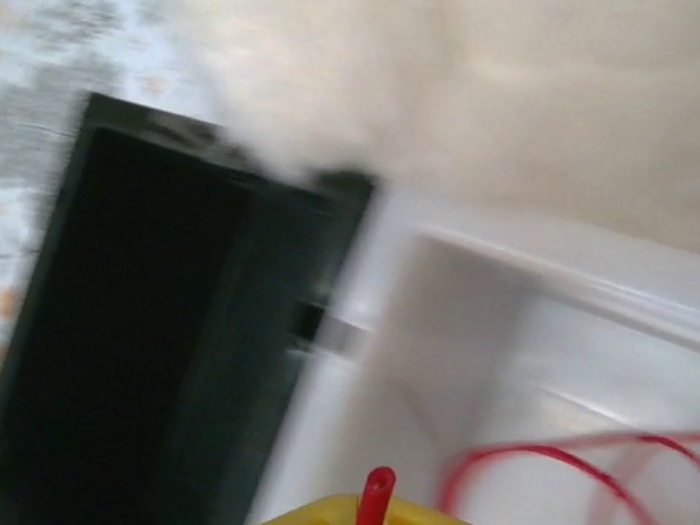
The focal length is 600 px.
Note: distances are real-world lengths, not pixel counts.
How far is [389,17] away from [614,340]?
108mm

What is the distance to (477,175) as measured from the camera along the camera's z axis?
102mm

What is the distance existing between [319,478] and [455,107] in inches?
2.92

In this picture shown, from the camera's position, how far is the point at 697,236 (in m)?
0.091

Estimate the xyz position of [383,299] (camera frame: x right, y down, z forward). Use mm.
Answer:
(6, 7, 115)

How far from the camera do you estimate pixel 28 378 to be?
192mm

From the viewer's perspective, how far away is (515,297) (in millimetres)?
162

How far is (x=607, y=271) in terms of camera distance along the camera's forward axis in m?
0.093

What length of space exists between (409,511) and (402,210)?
0.056 m

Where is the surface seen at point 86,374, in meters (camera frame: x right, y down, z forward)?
(-0.092, 0.039, 0.207)

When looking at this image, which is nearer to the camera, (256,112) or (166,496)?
(256,112)

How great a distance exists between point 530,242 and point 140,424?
7.22 inches

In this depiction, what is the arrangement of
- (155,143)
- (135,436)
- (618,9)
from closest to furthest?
1. (618,9)
2. (155,143)
3. (135,436)

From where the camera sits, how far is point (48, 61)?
37.1cm

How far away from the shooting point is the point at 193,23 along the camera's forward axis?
4.34 inches

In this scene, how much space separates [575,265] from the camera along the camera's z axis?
96 millimetres

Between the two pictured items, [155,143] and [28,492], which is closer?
[155,143]

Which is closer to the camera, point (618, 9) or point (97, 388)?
point (618, 9)

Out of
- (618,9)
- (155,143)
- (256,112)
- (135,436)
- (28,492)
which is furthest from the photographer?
(135,436)

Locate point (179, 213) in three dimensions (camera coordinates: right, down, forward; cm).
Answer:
(-6.1, -1.7, 21.7)

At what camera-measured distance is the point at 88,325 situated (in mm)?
202

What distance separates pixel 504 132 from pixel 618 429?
9.9 cm

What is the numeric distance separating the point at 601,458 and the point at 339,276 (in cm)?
9.2
